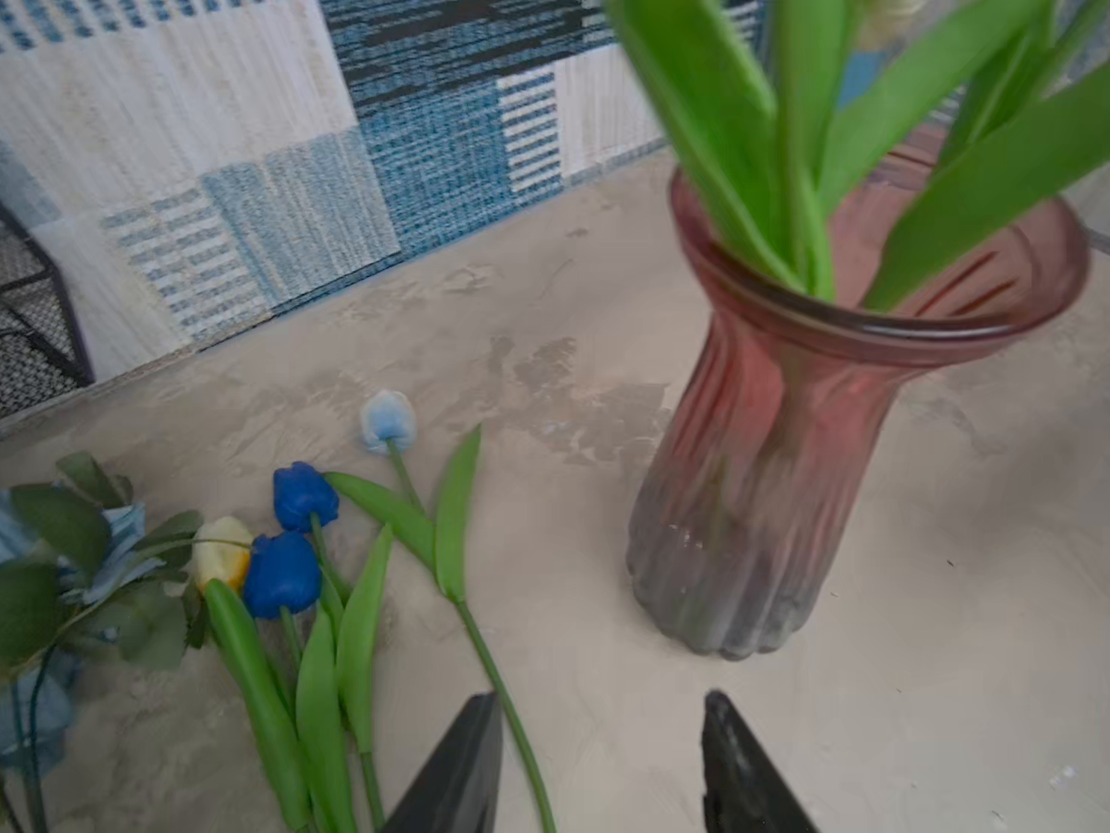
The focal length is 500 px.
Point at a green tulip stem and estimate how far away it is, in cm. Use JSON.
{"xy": [367, 755], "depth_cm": 24.3}
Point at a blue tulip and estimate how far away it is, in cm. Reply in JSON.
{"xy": [282, 577], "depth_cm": 26.6}
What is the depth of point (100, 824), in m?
0.23
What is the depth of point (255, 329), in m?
0.46
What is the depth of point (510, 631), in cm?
27.9
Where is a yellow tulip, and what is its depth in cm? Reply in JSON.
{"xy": [223, 562], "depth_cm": 26.9}
